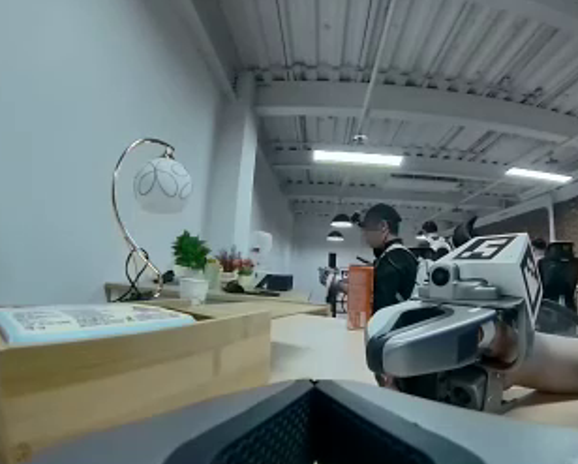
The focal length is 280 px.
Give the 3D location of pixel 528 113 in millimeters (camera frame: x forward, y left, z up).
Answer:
(2547, -2735, 1416)

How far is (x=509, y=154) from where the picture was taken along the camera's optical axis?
3.661m

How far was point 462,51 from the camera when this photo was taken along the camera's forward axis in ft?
7.062

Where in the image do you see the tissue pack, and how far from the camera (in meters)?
(87, 320), 0.156 meters

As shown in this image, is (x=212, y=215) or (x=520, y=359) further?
(x=212, y=215)

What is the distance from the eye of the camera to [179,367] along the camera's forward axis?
173mm

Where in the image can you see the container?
(113, 372)

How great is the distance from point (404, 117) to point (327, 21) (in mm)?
1327

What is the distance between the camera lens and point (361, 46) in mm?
2347

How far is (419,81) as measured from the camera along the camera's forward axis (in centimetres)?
270.4

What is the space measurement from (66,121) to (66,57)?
285 millimetres

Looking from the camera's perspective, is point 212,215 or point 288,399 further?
point 212,215

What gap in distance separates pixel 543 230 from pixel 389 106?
3.599m

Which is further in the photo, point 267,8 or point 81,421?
point 267,8

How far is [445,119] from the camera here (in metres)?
2.752

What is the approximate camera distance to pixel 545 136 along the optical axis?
2.550 meters

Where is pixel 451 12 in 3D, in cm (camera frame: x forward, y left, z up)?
(176.2, -126.5, 178.5)

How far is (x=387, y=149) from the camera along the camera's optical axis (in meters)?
4.175

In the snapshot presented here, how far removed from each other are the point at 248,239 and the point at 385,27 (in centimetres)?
245.0
